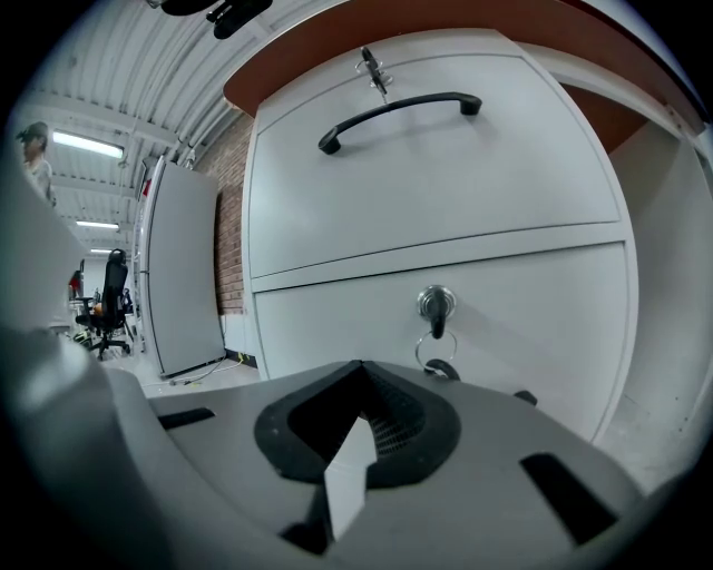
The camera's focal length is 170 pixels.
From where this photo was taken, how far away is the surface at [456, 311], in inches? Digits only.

3.1

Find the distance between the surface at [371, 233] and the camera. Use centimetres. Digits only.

9.7

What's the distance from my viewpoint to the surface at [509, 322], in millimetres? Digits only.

68

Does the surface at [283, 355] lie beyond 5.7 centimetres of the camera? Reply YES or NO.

YES.

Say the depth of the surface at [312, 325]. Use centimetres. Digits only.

11.4

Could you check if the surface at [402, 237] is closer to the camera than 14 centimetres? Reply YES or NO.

YES.

